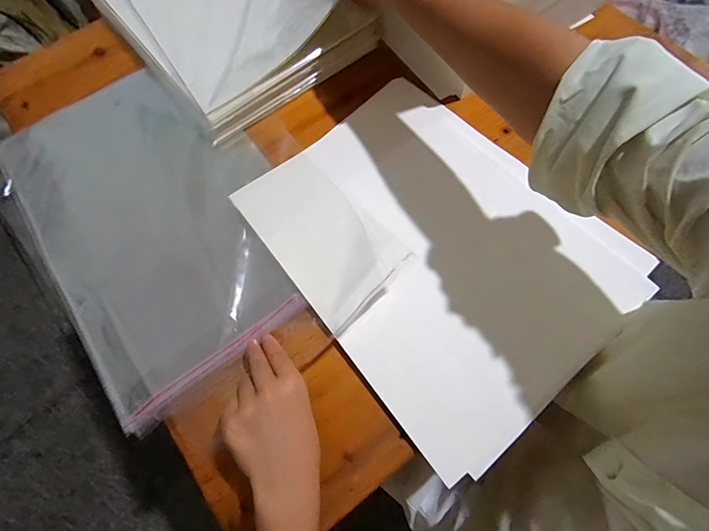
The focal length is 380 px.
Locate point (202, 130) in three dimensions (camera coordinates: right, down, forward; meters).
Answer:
(-0.196, -0.174, 0.491)

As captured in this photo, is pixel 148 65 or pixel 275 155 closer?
pixel 275 155

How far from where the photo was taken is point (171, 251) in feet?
1.513

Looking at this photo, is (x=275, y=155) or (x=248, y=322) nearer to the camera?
(x=248, y=322)

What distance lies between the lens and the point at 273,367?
1.097 ft

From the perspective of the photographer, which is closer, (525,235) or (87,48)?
(525,235)

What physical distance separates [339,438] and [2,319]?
4.940 feet

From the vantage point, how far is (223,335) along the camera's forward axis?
0.407m

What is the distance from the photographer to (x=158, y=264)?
456 millimetres

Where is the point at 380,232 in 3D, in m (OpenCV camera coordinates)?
(0.029, -0.036, 0.424)

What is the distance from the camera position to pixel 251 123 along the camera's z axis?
501mm

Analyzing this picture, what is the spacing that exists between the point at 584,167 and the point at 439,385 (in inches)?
8.86

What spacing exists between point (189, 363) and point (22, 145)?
416 mm

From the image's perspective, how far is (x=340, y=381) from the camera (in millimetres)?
378

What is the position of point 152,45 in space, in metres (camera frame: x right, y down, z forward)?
(-0.284, -0.310, 0.538)

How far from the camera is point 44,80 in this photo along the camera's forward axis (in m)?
0.564

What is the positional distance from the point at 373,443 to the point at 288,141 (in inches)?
14.05

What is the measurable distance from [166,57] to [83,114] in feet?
0.476

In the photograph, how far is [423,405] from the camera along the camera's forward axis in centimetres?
36.0

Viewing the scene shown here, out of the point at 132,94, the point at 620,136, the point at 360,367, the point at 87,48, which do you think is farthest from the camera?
the point at 87,48

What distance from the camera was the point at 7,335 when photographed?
49.65 inches

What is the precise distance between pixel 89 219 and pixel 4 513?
108.7 centimetres

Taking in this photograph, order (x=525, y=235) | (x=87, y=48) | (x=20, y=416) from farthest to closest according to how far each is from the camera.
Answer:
(x=20, y=416), (x=87, y=48), (x=525, y=235)
